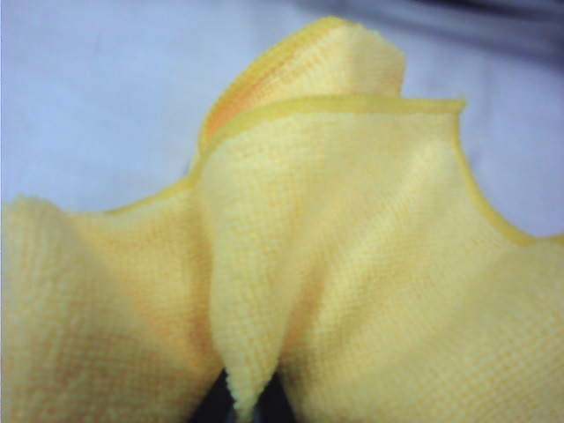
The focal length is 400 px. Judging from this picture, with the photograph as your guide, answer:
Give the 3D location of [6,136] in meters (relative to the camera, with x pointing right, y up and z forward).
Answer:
(-0.096, 0.025, 0.138)

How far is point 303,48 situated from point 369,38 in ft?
0.078

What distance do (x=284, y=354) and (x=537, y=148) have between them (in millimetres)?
136

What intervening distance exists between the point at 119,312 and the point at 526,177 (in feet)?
0.491

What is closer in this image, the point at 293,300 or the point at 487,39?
the point at 293,300

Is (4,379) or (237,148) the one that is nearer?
(4,379)

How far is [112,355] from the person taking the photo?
83 mm

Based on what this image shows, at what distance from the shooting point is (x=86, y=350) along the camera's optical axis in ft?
0.262

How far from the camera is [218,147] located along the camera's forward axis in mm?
110

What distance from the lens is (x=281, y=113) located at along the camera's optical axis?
4.40 inches

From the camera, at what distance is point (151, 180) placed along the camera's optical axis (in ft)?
0.447

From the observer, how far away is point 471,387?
89 mm

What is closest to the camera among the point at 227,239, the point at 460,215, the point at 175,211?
the point at 227,239

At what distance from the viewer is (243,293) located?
91 millimetres

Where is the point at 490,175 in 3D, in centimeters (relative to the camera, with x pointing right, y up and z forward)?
(7.8, 1.3, 15.4)

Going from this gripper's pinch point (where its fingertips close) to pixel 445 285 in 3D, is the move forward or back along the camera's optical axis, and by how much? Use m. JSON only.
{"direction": "forward", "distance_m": 0.028}

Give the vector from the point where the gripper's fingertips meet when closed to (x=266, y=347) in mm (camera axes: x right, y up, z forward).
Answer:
(4, 7, -8)

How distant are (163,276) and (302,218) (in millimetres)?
41

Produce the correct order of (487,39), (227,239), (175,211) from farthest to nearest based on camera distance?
(487,39) > (175,211) > (227,239)

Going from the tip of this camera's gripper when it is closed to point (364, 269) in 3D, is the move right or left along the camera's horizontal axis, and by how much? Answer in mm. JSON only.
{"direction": "right", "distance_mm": 32}

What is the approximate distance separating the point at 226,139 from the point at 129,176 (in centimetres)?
4.6

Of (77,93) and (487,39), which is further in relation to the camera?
(487,39)

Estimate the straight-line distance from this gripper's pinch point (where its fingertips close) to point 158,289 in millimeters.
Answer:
31

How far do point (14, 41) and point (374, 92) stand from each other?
0.142 meters

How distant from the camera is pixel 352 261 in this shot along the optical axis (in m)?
0.118

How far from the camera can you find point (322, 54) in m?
0.123

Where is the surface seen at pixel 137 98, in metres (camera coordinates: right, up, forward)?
(-0.056, 0.042, 0.152)
